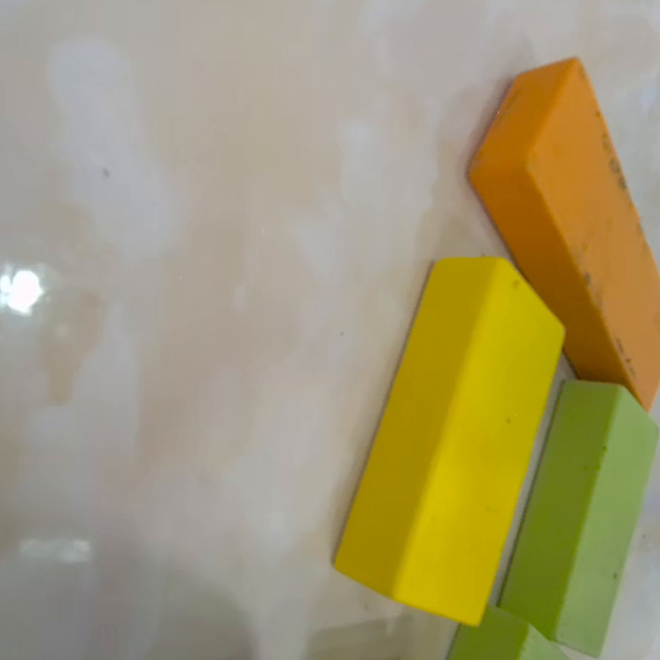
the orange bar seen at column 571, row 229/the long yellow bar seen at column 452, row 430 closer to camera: long yellow bar
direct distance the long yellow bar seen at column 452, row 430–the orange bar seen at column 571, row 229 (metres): 0.052
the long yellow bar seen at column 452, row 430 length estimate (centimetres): 5.9
